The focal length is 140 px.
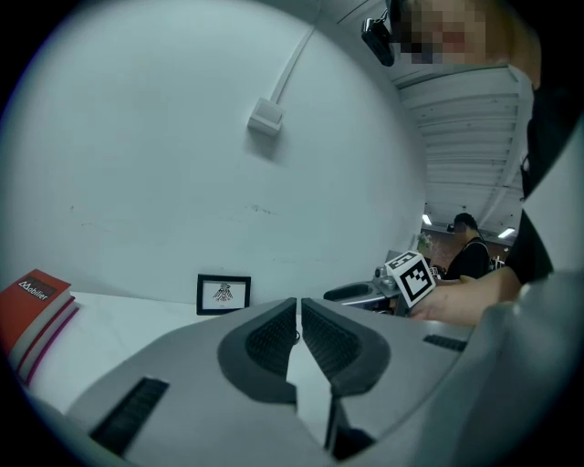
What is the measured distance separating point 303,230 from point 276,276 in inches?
7.35

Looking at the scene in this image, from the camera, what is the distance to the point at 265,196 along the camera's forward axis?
39.1cm

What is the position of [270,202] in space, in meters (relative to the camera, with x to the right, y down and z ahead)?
(-0.068, -0.091, 0.403)

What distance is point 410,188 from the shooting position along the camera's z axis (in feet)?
3.103

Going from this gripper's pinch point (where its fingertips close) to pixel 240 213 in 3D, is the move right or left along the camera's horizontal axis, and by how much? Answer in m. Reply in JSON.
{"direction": "left", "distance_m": 0.154}

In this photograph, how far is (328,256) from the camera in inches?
22.29

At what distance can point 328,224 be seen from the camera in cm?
53.1

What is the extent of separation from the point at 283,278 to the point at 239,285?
0.155 metres

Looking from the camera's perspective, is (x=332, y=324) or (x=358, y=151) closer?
(x=332, y=324)

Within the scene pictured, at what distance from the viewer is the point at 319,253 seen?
0.535m

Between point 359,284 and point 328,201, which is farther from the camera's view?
point 328,201

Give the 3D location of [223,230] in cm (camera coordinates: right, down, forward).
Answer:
(-19.1, -0.6, 35.1)

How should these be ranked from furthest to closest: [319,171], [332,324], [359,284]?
[319,171] > [359,284] > [332,324]

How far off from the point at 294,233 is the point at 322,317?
0.390 m

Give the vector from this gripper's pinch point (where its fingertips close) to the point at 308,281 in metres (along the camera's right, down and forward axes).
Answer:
(0.054, 0.144, 0.425)

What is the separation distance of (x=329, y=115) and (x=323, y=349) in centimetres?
67.2

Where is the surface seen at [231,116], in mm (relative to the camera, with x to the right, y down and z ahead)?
(-171, -322, 295)

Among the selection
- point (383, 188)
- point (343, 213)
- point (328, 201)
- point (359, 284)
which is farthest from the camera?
point (383, 188)

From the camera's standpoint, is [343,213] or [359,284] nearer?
[359,284]

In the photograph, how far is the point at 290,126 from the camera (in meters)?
0.383

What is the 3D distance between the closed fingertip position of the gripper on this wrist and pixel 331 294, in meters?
0.197

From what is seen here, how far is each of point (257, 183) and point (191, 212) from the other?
194 millimetres

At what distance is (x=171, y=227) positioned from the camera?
28.2 centimetres

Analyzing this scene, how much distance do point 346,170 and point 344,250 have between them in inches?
13.96

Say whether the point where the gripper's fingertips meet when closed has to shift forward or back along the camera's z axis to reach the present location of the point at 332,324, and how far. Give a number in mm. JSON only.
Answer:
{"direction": "back", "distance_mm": 42}

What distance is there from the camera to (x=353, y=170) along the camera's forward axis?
553 millimetres

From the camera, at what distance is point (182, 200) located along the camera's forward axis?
28.6 cm
